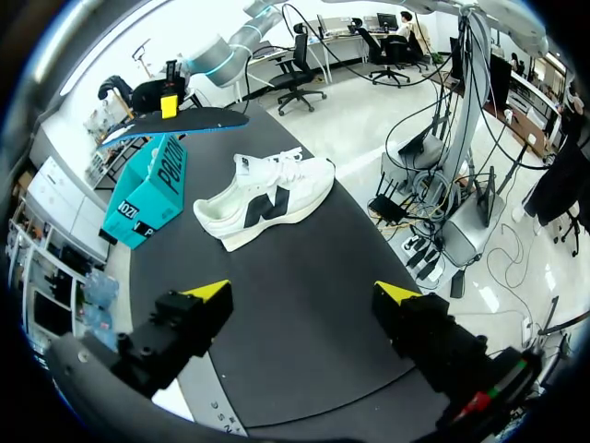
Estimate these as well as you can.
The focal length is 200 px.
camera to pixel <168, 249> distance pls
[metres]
about 0.451 metres
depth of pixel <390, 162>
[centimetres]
about 98.0 centimetres
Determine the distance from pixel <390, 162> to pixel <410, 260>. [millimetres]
about 542 millimetres
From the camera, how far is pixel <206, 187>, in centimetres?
about 53.9 centimetres
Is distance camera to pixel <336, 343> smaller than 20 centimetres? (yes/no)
no
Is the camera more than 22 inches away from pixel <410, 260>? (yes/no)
yes
